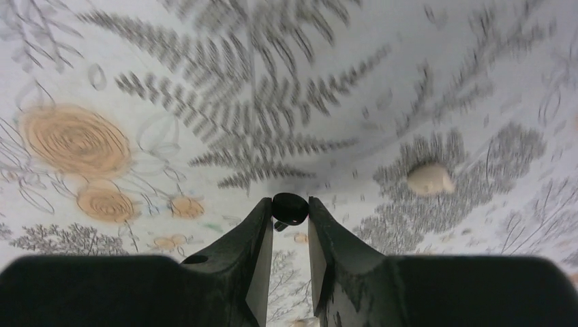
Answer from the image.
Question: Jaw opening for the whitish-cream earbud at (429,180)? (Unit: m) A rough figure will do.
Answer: 0.02 m

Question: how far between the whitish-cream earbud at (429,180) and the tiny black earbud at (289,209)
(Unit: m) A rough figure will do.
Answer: 0.07 m

